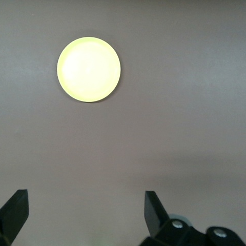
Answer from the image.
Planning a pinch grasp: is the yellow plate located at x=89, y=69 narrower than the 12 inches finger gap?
yes
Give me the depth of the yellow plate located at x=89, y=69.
I'd say 23.2 inches.
